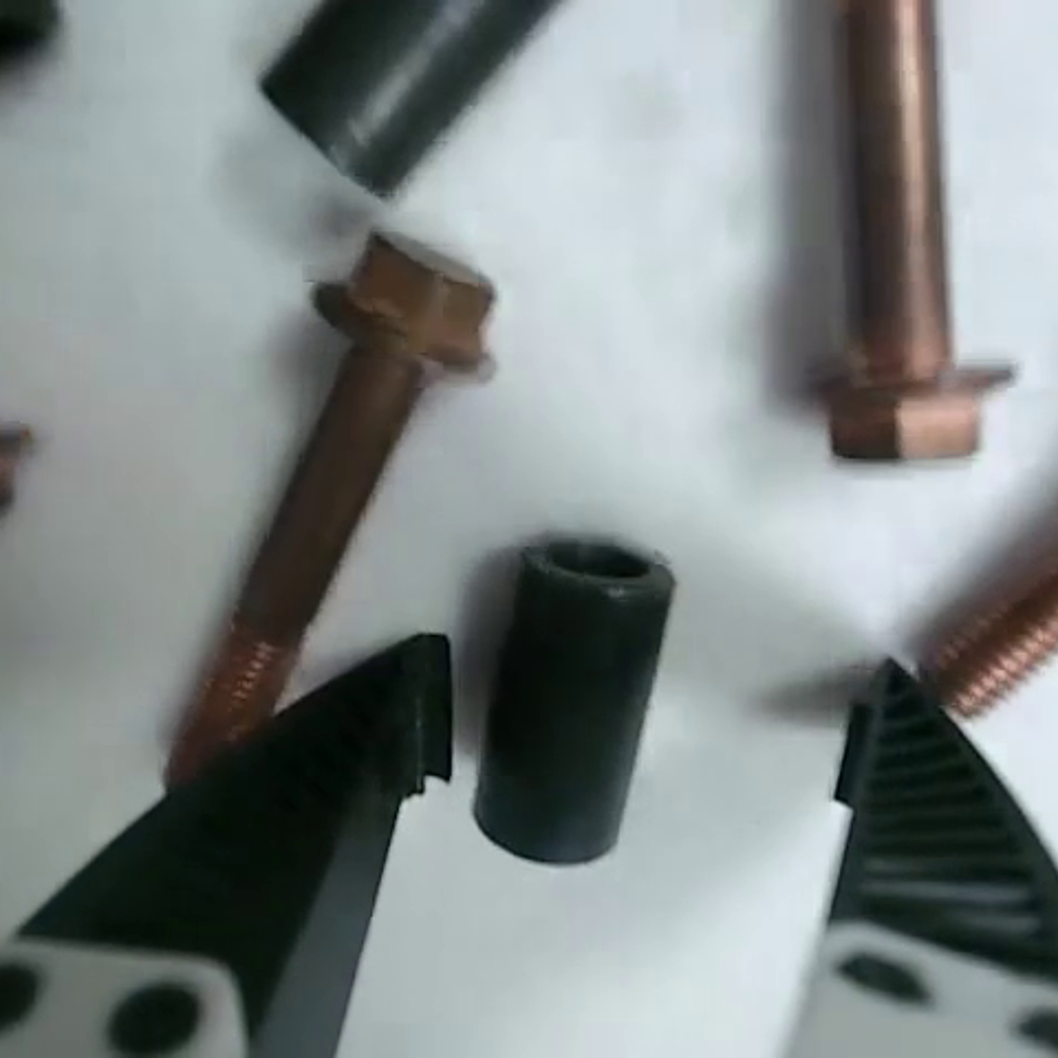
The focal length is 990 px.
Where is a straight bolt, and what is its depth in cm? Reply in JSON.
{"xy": [898, 221], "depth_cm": 9.7}
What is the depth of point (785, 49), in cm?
10.0
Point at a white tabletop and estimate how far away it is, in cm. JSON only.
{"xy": [702, 397], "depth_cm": 11.1}
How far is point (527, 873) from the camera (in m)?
0.13
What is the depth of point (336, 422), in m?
0.11
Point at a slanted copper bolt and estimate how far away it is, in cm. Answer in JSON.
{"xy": [325, 497], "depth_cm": 10.9}
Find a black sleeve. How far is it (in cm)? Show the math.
Pixel: (571, 697)
Endpoints: (531, 861), (605, 541)
Span in the image = sqrt((605 - 531)**2 + (861 - 541)**2) = 328 px
Physical span ~ 3.7 cm
Depth = focal length * physical span / span in the image = 990 * 3.7 / 328 = 11.2 cm
